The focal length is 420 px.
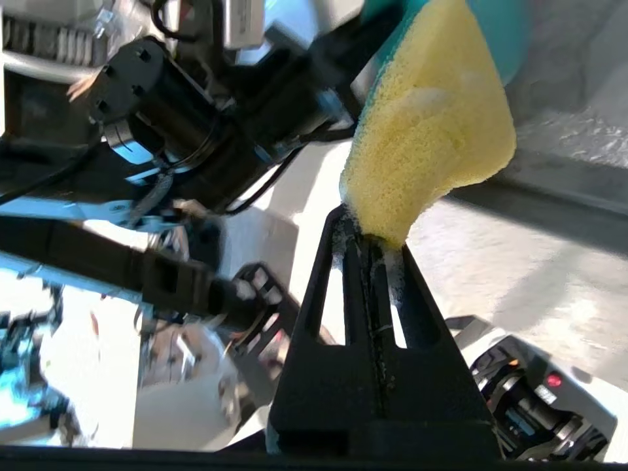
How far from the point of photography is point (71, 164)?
30.4 centimetres

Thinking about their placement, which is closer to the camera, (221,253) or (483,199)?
(483,199)

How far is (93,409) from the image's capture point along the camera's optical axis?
1.640 meters

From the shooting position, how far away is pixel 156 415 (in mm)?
1865

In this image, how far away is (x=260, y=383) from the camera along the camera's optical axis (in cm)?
65.3

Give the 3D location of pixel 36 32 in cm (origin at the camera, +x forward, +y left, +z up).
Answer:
(109.5, 71.8, 52.7)

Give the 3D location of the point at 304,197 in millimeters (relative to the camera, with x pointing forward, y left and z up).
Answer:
(611, 14, 54)

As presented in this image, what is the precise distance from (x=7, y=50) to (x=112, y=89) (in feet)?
3.620

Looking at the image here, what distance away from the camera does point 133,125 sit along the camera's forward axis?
0.261 meters

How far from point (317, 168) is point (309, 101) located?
0.973 ft

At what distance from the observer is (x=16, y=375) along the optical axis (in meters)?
4.775

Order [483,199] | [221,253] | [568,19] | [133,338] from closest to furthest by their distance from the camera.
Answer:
[483,199] < [568,19] < [133,338] < [221,253]

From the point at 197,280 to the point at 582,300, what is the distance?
461 mm

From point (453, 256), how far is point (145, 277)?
356 millimetres

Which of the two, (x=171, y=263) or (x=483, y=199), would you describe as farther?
(x=171, y=263)

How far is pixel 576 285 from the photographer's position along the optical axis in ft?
1.117

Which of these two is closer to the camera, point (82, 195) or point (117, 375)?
point (82, 195)

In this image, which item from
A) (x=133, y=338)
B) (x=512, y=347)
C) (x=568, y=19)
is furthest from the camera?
(x=133, y=338)

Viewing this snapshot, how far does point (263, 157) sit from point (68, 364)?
62.41 inches

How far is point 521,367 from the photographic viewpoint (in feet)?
3.366

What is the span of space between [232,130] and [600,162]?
17.74 inches

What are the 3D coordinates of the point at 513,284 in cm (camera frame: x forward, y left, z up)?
(38.1, -18.3, -4.5)

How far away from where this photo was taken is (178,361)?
10.683 ft
